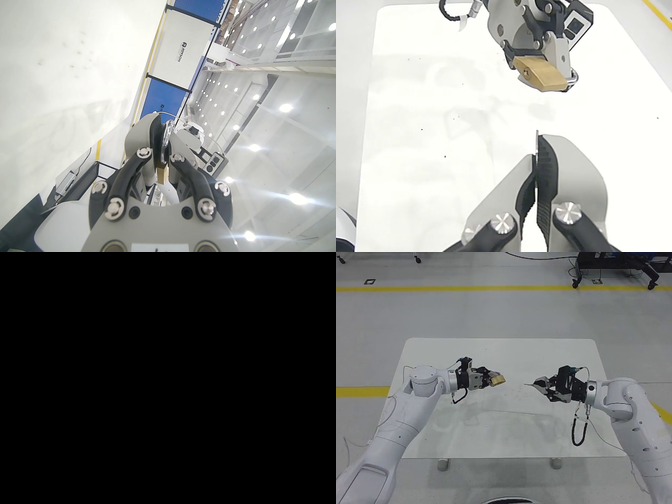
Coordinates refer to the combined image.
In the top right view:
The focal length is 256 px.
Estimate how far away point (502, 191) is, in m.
0.104
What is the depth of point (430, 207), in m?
0.345
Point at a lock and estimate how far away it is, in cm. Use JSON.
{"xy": [540, 73], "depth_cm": 22.5}
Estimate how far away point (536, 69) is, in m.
0.226
